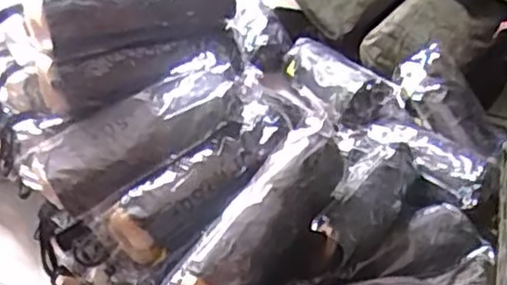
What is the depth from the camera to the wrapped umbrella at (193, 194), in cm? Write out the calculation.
Edges: (116, 250), (290, 121)
True span across the view: about 17.9 cm
Span in pixels = sqrt((290 - 116)^2 + (250 - 121)^2) = 217 px
Focal length: about 690 px
Distance = focal length * true span / span in pixels = 690 * 17.9 / 217 = 56.9 cm
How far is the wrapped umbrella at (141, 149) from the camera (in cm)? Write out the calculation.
Edges: (39, 193), (235, 72)
True span across the view: about 18.7 cm
Span in pixels = sqrt((235 - 39)^2 + (193 - 72)^2) = 230 px
Distance = focal length * true span / span in pixels = 690 * 18.7 / 230 = 56.1 cm
